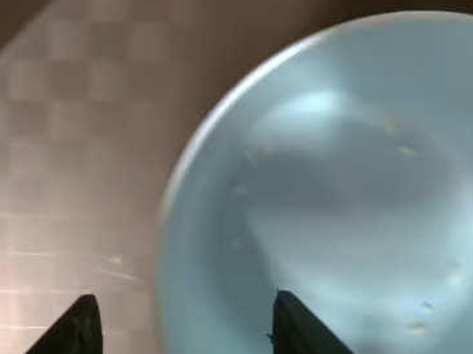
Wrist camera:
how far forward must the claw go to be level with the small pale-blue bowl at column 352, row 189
50 mm
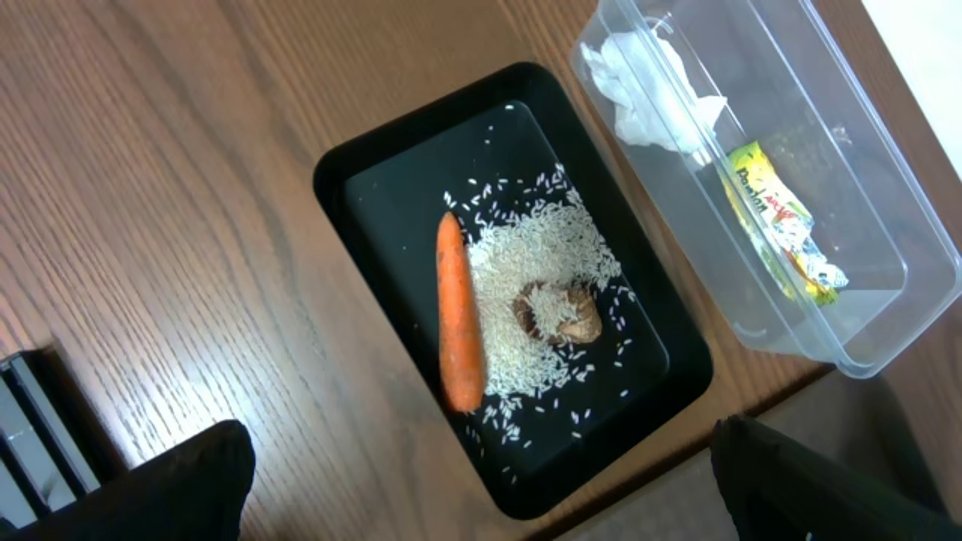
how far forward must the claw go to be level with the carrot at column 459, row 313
214 mm
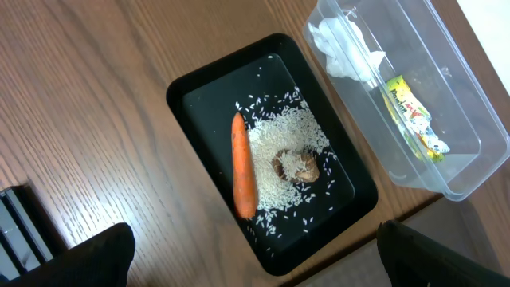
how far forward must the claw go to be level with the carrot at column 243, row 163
217 mm
